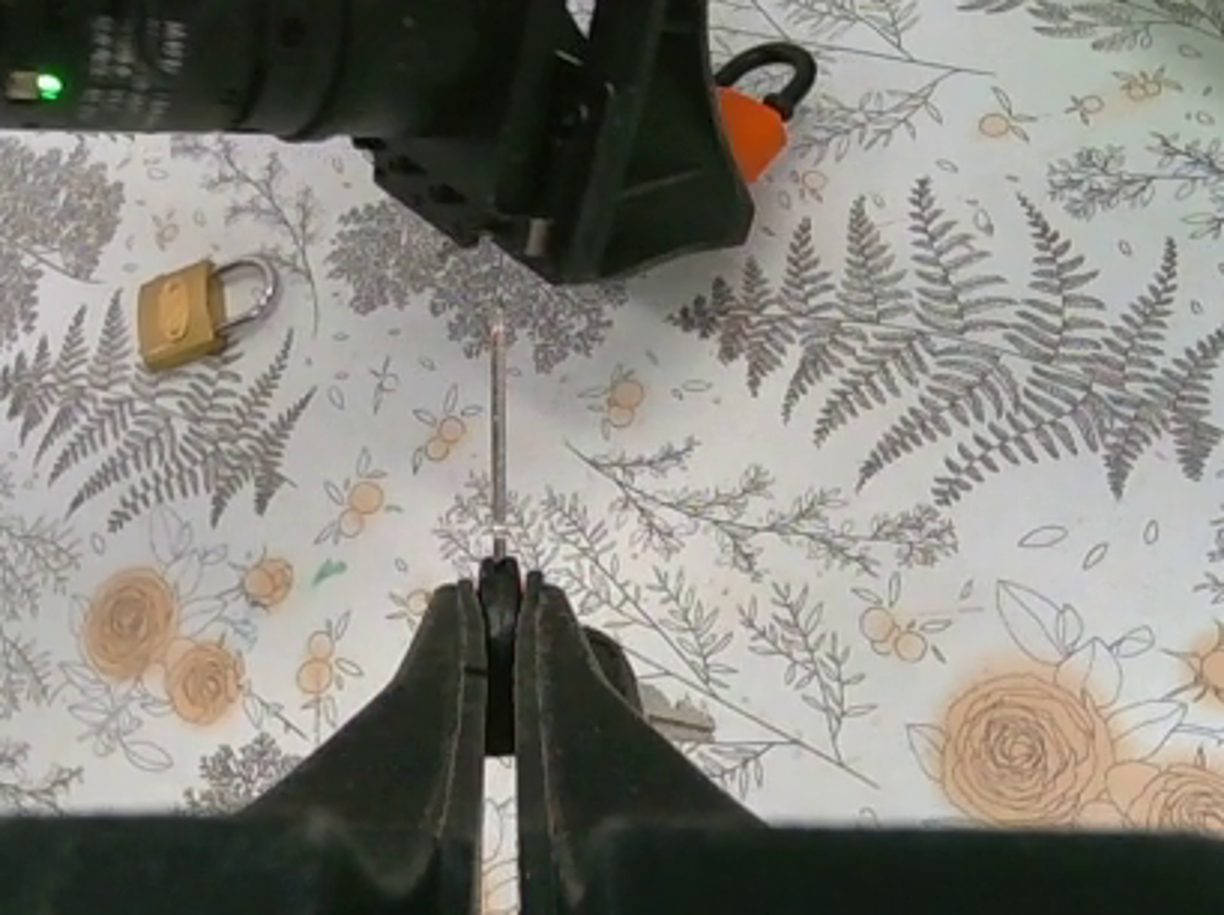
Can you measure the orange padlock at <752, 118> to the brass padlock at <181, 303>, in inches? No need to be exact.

9

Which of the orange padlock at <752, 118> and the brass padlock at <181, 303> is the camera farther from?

brass padlock

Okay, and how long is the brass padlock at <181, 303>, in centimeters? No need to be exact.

6

